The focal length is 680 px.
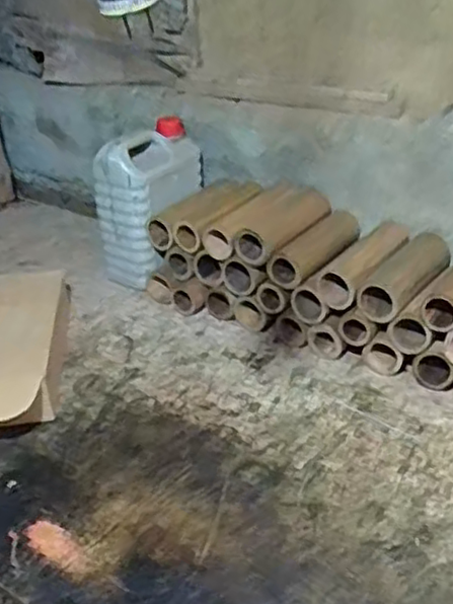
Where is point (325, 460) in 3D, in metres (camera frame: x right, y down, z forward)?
(0.117, 0.186, 0.785)

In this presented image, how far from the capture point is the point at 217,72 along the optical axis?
115.7 centimetres

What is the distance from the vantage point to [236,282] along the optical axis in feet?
3.294

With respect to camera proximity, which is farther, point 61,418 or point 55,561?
point 61,418

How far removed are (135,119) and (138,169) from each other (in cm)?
23.8

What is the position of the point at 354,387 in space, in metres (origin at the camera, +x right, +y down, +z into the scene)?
(0.170, 0.114, 0.897)

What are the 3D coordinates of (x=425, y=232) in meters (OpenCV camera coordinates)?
(0.288, -0.100, 0.997)

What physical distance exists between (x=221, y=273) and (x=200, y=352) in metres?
0.124

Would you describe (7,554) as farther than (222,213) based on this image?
No

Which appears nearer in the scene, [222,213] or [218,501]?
[218,501]

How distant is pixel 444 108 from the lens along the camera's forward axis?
3.154 ft

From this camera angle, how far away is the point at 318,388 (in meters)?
0.898

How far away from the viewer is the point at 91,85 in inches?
50.79

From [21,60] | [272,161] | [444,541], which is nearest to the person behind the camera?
[444,541]

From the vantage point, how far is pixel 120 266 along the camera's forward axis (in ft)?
3.695

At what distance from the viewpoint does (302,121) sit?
41.47 inches

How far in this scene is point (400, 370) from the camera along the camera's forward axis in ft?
2.989

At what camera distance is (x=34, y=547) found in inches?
27.48

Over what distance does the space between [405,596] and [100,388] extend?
1.573 ft

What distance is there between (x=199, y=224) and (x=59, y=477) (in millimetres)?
409

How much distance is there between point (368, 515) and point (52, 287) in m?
0.553

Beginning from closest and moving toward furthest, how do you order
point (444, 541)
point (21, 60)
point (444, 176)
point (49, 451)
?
1. point (444, 541)
2. point (49, 451)
3. point (444, 176)
4. point (21, 60)

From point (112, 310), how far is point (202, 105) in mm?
383
